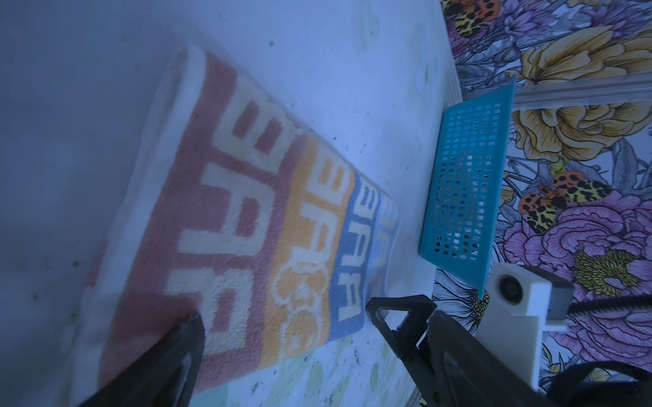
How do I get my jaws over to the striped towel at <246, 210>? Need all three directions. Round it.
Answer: left 3 cm, up 3 cm and forward 4 cm
